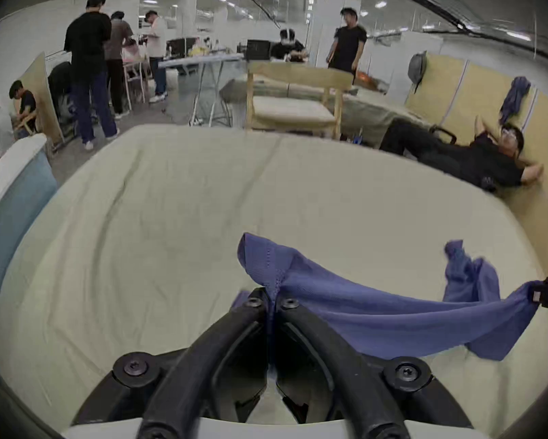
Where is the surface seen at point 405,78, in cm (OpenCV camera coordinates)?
(210.5, -218.9, 204.0)

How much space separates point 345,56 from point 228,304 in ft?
10.171

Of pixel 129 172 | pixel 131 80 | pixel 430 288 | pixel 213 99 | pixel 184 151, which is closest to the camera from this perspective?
pixel 430 288

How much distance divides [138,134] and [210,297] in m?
0.639

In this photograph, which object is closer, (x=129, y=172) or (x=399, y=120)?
(x=129, y=172)

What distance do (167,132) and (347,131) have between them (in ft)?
4.757

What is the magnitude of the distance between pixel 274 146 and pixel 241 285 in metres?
0.410

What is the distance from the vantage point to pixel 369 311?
8.32 inches

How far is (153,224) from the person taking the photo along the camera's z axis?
0.307 metres

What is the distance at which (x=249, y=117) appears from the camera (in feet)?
2.967

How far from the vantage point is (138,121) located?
1.878 m

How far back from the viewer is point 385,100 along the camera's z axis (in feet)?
5.157

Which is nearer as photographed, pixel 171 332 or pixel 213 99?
pixel 171 332

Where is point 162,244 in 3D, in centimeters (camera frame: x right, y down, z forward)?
(-18.3, 4.4, 28.4)

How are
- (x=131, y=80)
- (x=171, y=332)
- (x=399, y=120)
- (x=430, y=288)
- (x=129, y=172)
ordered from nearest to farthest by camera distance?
1. (x=171, y=332)
2. (x=430, y=288)
3. (x=129, y=172)
4. (x=399, y=120)
5. (x=131, y=80)

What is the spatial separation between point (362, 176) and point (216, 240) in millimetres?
402

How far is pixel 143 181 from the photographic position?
1.241 feet

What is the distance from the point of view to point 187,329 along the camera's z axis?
209 mm

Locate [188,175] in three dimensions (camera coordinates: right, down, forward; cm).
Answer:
(-19.6, -9.8, 40.6)

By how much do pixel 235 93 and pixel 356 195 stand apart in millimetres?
1444

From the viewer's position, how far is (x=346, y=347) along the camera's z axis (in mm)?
65

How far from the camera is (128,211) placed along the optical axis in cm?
31.7

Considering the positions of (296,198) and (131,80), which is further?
(131,80)
